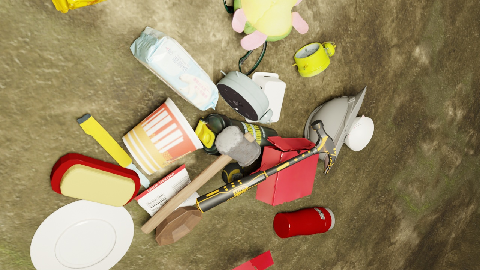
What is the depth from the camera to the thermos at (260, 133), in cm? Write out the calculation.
Edges: (197, 124), (271, 145)
Real size parallel to the image plane ≈ 18.5 cm
Size in the image = √((271 - 197)² + (145 - 124)²) = 77 px
Focal length ≈ 340 px
Depth = focal length × real size / size in the image = 340 × 18.5 / 77 = 81.7 cm
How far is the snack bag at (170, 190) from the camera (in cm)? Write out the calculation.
Edges: (140, 206), (188, 174)
Real size parallel to the image plane ≈ 13.6 cm
Size in the image = √((188 - 140)² + (206 - 174)²) = 58 px
Depth = focal length × real size / size in the image = 340 × 13.6 / 58 = 79.7 cm
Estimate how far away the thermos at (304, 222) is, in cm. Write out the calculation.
Edges: (273, 226), (334, 217)
Real size parallel to the image plane ≈ 20.0 cm
Size in the image = √((334 - 273)² + (226 - 217)²) = 62 px
Depth = focal length × real size / size in the image = 340 × 20.0 / 62 = 109.7 cm
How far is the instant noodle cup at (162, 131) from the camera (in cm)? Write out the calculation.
Edges: (133, 158), (187, 121)
Real size parallel to the image plane ≈ 13.4 cm
Size in the image = √((187 - 133)² + (158 - 121)²) = 65 px
Depth = focal length × real size / size in the image = 340 × 13.4 / 65 = 70.1 cm
